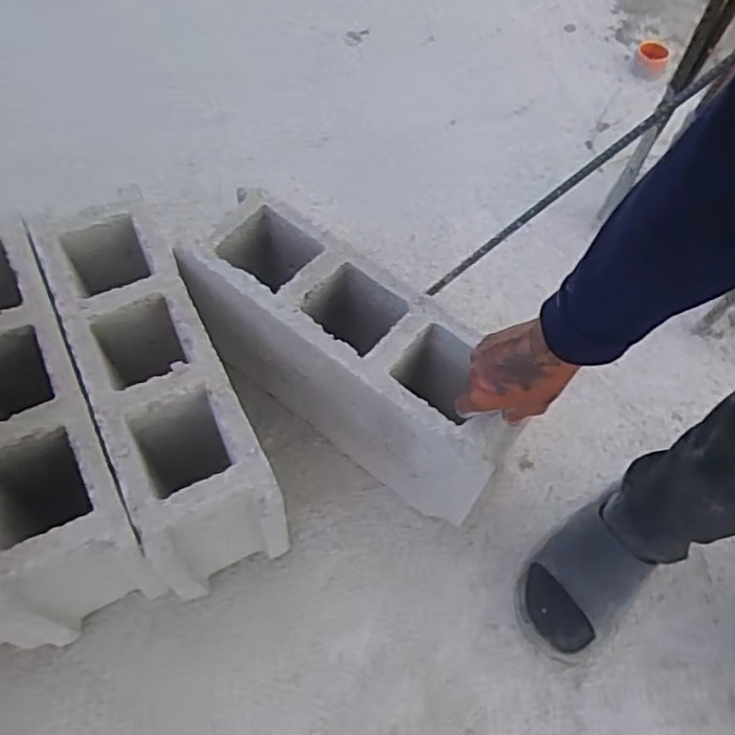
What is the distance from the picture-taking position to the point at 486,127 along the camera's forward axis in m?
1.053

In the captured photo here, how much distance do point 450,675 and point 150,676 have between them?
303 millimetres

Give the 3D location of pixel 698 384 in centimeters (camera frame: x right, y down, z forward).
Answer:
(43.7, 2.3, 84.5)

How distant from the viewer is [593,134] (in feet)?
3.465

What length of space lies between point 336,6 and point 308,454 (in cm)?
83.4

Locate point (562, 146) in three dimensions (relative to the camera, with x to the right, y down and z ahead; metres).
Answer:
(0.319, -0.361, 1.045)

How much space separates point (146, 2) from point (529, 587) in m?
1.120

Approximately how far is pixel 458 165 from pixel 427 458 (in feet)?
1.881

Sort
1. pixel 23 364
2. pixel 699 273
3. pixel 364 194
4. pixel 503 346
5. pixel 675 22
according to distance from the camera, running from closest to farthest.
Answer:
pixel 699 273
pixel 503 346
pixel 23 364
pixel 364 194
pixel 675 22

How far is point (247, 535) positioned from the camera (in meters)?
0.696

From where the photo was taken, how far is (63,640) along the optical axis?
2.086ft

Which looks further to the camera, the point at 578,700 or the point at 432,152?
the point at 432,152

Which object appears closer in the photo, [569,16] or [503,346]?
[503,346]

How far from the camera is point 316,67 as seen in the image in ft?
3.533

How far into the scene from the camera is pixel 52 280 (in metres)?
0.632

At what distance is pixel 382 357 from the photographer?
610 millimetres

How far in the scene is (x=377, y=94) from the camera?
1065mm

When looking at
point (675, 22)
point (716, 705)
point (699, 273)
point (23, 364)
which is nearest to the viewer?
point (699, 273)

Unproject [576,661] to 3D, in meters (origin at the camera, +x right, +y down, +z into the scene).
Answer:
(0.220, 0.309, 0.674)

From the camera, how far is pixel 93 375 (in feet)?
1.927

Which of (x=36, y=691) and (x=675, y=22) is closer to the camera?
(x=36, y=691)

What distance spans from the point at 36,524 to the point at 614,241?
486mm

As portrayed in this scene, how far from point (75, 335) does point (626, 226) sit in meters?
0.487
